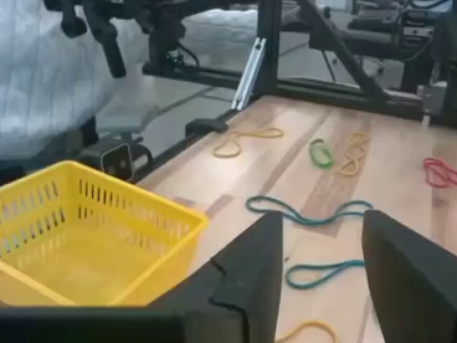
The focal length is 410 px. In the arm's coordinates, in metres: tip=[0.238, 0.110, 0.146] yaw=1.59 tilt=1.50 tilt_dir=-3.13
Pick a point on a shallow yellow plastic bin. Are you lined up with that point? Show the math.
Shallow yellow plastic bin: pixel (70, 239)
Going straight down, the gripper lands: below the picture
Error right in the picture ≈ -0.173 m
Error up in the picture ≈ 0.183 m
Picture right, in the arm's axes = (cos(yaw), sin(yaw)) = (cos(1.59), sin(1.59)) = (-0.019, 1.000)
Picture up, in the arm's axes = (-sin(yaw), cos(yaw)) = (-1.000, -0.019)
Move = error right · picture right + error up · picture up = -0.173 · (-0.019, 1.000) + 0.183 · (-1.000, -0.019) = (-0.180, -0.176) m
New position = tip + move = (0.238, 0.110) + (-0.180, -0.176) = (0.058, -0.066) m
Length of the move = √((-0.180)² + (-0.176)²) = 0.252 m
Lined up (within 0.02 m)? 0.252 ≥ 0.02, so no
